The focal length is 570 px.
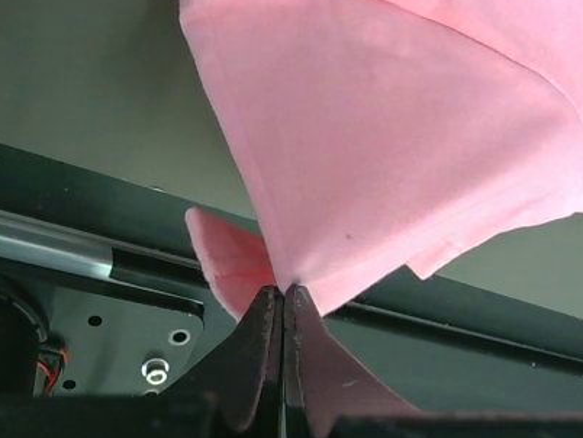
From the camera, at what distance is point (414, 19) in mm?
218

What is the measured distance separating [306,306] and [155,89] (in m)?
0.125

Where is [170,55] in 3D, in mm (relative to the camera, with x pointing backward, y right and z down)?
(-208, -45, -60)

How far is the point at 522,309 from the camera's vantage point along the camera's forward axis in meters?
0.341

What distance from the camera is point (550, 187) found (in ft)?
0.901

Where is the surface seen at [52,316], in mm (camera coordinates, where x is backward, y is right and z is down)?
(-249, -106, 44)

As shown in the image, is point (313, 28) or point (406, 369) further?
point (406, 369)

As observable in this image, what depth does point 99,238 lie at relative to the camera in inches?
10.04

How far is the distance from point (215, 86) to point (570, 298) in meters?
0.262

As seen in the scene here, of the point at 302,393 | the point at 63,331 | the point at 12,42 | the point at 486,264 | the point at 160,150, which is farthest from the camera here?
the point at 486,264

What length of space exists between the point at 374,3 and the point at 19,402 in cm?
20.5

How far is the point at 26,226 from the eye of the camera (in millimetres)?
238

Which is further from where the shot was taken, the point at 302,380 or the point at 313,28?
the point at 313,28

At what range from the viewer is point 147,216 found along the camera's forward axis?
253 mm

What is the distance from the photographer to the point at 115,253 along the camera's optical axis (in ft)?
0.838

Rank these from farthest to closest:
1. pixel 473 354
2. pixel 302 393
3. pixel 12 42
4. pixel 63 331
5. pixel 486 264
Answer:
pixel 473 354 > pixel 486 264 > pixel 63 331 > pixel 12 42 > pixel 302 393

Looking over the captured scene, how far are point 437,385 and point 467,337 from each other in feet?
0.118

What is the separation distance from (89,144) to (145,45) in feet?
0.146

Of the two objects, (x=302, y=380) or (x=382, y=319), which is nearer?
(x=302, y=380)

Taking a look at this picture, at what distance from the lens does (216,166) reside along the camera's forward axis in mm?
236

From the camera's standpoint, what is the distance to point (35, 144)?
21.2 centimetres

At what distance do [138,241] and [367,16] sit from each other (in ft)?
0.463

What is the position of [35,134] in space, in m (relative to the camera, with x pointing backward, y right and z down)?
(-0.210, -0.096, -0.032)
